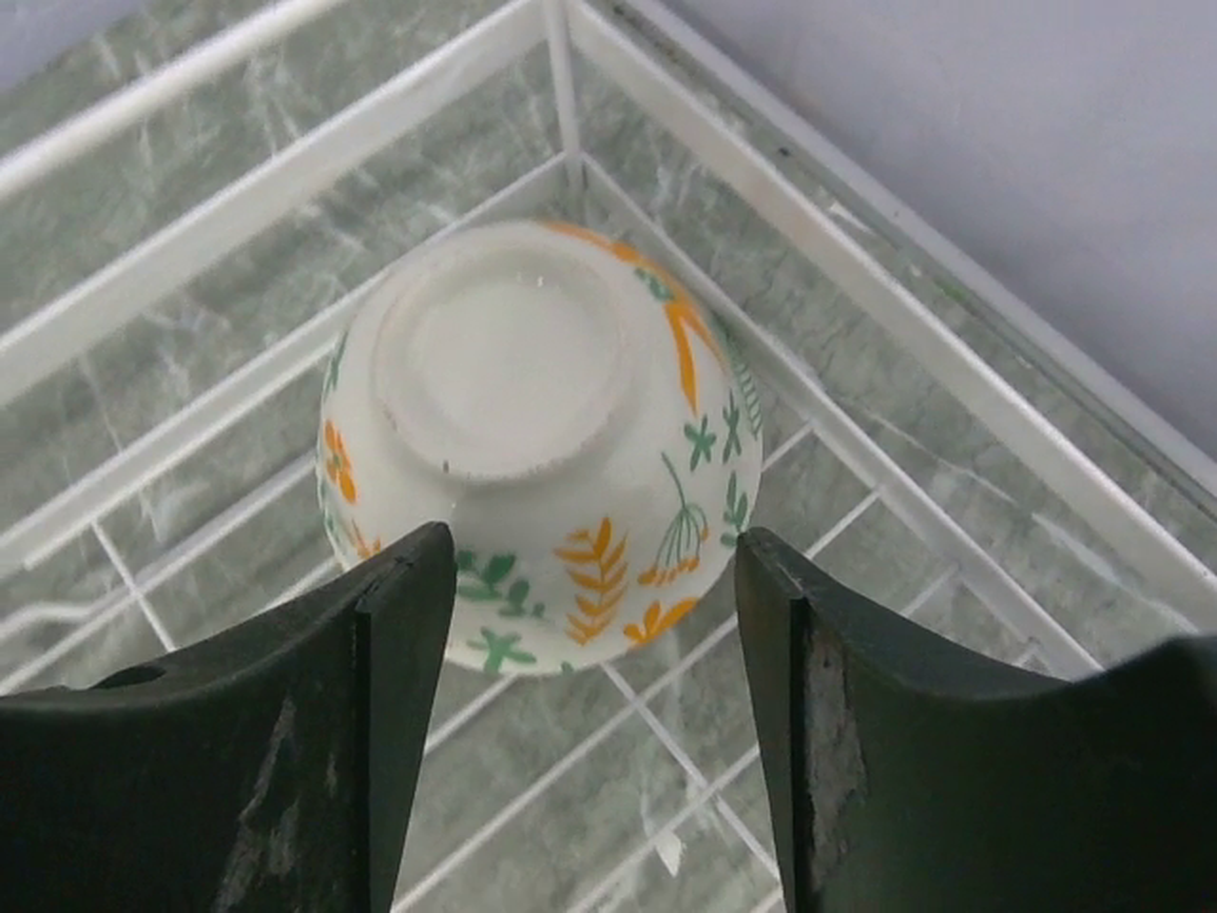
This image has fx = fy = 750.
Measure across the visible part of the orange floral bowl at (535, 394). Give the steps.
Physical size ≈ 10.0 cm
Opposite edges: (368, 296), (702, 594)
Size in pixels = √((702 - 368)² + (594 - 296)²) = 448 px
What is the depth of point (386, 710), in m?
0.106
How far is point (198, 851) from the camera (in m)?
0.063
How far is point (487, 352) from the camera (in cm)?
15.1
